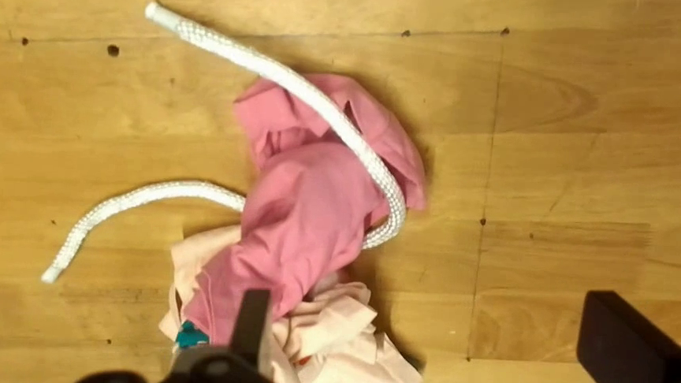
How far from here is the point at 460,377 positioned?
55.8 cm

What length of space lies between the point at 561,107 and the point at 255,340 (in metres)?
0.37

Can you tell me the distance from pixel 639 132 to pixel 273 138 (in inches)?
10.63

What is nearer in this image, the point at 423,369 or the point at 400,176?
the point at 400,176

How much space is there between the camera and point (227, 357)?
0.375ft

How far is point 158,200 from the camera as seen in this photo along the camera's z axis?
49.9 centimetres

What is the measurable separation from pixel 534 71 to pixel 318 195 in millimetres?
178

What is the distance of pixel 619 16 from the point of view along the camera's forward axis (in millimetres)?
401

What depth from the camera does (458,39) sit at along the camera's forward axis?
1.367 feet

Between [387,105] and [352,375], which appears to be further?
[352,375]

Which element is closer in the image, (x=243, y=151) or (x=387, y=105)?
(x=387, y=105)

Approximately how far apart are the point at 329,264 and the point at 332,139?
0.302 feet

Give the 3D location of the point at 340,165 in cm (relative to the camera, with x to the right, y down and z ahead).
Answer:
(0.0, -1.8, 40.8)

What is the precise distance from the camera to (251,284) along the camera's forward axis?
1.301ft

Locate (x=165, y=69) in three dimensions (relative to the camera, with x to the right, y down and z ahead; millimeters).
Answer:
(-134, -93, 445)

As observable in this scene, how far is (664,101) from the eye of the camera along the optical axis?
0.42m

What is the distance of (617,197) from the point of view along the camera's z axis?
45.9cm
